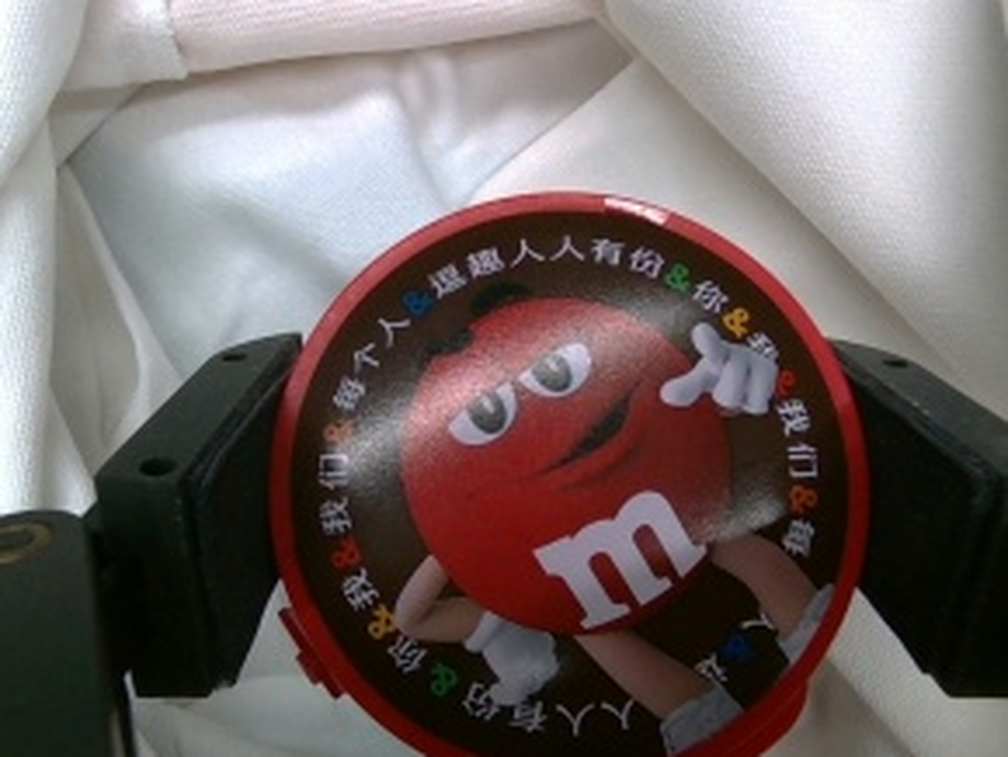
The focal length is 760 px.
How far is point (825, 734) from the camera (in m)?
0.135
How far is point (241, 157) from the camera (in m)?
0.167
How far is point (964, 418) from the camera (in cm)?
7.8
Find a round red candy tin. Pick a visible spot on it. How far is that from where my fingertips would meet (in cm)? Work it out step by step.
Where the fingertips would meet: at (575, 402), depth ≈ 11.2 cm
Round red candy tin: at (571, 456), depth ≈ 7.0 cm
Ahead = object depth - fingertip depth = 7.0 - 11.2 = -4.2 cm
Right of the fingertips ≈ -0.4 cm
Down from the fingertips ≈ 0.4 cm
Straight-line distance = √(ahead² + right² + down²) = √((-4.2)² + (-0.4)² + 0.4²) = 4.2 cm
